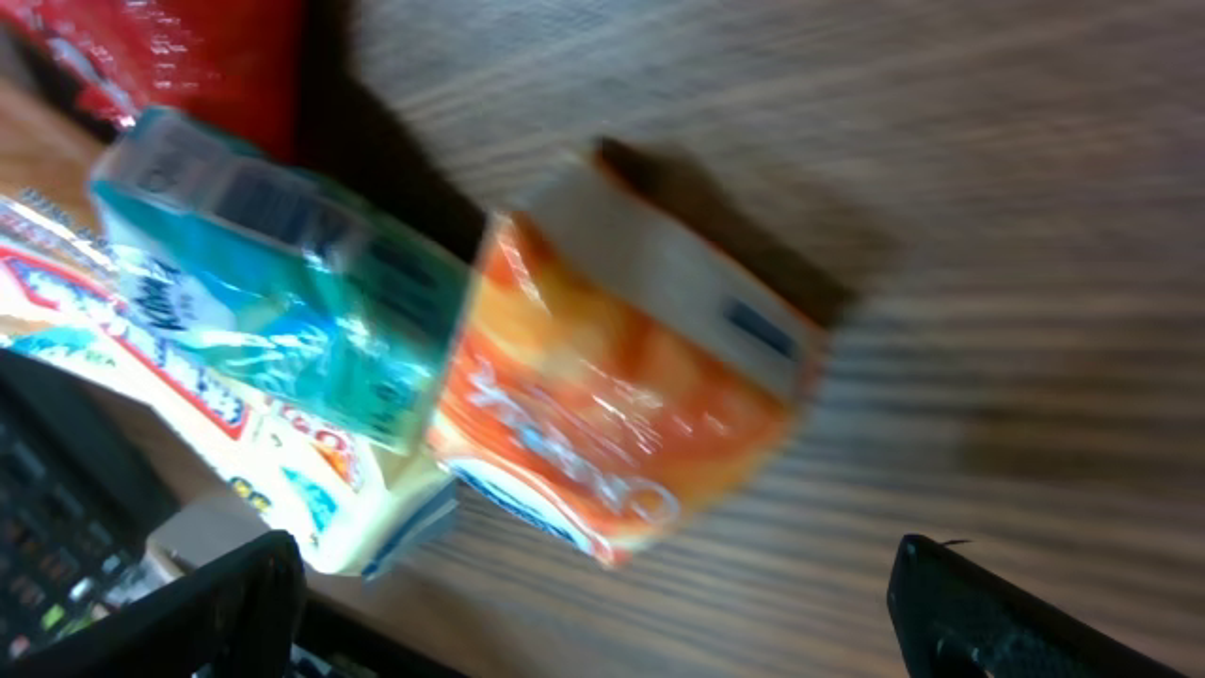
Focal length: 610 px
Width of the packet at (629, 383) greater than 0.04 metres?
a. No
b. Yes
b.
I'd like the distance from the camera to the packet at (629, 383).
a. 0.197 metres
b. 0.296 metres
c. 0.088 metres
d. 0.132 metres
c.
